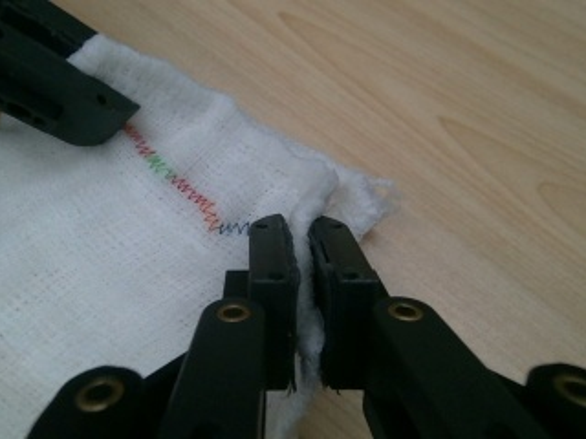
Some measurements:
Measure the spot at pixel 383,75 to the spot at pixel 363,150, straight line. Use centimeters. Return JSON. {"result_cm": 3.5}
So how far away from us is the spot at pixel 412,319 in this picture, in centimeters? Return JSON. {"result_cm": 6.9}
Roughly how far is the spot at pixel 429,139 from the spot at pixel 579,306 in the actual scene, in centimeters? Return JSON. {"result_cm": 6.8}
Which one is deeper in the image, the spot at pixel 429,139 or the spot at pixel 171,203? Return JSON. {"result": "spot at pixel 429,139"}
